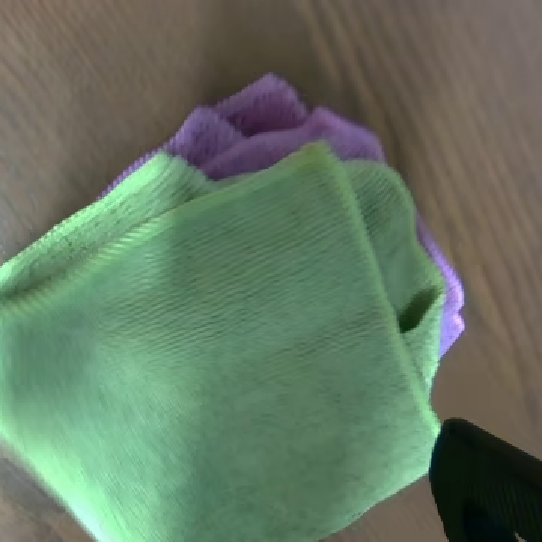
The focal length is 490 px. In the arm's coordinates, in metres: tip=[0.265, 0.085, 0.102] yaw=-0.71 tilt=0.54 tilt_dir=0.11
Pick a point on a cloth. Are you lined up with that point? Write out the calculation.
Cloth: pixel (184, 353)
Going straight down, the gripper lands at: (119, 363)
Error right in the picture ≈ 0.021 m
Error up in the picture ≈ 0.003 m
Picture right, in the arm's axes = (cos(yaw), sin(yaw)) = (cos(-0.71), sin(-0.71)) = (0.758, -0.652)
Picture up, in the arm's axes = (-sin(yaw), cos(yaw)) = (0.652, 0.758)
Move = error right · picture right + error up · picture up = 0.021 · (0.758, -0.652) + 0.003 · (0.652, 0.758) = (0.018, -0.011) m
Goal = tip + move = (0.265, 0.085) + (0.018, -0.011) = (0.283, 0.074) m
Distance to move = √(0.018² + (-0.011)²) = 0.021 m
Lined up (within 0.02 m)? 0.021 ≥ 0.02, so no
